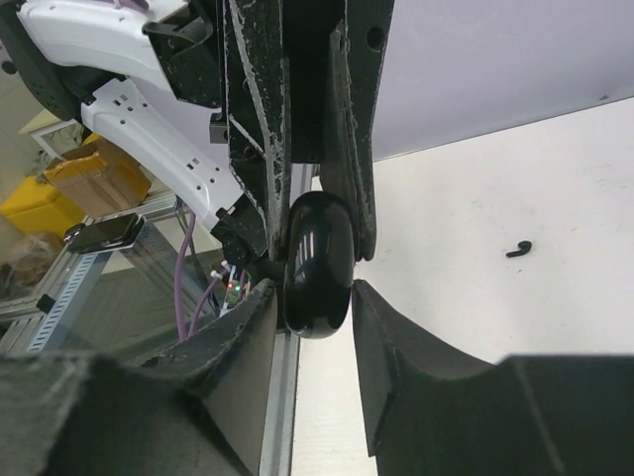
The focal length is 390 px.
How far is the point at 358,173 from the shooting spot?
132mm

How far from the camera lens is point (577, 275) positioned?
42.3 centimetres

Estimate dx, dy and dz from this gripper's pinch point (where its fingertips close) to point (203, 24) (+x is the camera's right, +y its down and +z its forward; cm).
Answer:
(-7.7, -16.5, 11.1)

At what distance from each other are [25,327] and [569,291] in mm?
853

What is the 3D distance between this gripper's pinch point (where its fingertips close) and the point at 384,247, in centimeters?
40.5

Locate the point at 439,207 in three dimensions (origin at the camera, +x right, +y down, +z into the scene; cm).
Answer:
(17.6, -4.8, 56.1)

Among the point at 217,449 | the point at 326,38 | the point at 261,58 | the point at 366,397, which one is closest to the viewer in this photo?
the point at 217,449

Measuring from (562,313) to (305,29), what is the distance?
0.39 metres

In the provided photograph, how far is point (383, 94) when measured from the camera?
691mm

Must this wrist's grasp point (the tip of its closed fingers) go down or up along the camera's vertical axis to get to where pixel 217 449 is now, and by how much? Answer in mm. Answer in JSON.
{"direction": "down", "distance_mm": 19}

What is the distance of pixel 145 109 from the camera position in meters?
0.44

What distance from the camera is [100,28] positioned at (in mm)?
313

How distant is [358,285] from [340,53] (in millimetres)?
84

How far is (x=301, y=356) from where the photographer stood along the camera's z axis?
466 millimetres

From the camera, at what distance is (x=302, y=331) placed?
0.12 meters

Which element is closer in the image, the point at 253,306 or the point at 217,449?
the point at 217,449

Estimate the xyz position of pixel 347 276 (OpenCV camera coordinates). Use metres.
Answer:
(0.009, 0.011, 0.116)

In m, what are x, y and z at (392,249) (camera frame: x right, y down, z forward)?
(0.103, 0.012, 0.536)

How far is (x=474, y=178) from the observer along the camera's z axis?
1.905 feet

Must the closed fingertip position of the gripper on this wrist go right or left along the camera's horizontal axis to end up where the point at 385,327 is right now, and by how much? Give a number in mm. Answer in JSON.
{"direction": "right", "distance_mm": 18}

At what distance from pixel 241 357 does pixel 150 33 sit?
0.28 metres

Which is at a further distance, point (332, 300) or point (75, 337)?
point (75, 337)

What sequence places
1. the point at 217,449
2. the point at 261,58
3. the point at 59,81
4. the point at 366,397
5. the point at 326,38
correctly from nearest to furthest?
the point at 217,449
the point at 366,397
the point at 261,58
the point at 326,38
the point at 59,81

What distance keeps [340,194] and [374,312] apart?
0.05 meters

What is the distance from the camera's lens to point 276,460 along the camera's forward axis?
393mm

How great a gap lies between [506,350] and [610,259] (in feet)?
0.54

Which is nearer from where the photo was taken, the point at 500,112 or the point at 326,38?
the point at 326,38
